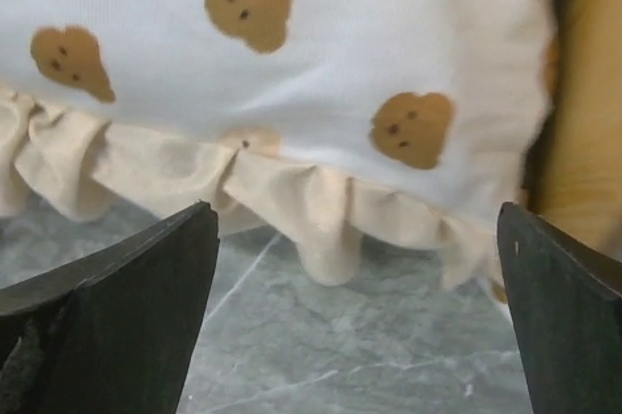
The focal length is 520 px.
1. Suppose the planner mirrors the frame horizontally. Which side, left or right, holds the ruffle at pixel column 12, row 145?
Right
2. Would swinging the camera right bring the ruffle at pixel column 12, row 145 closer to the middle of the image?
No
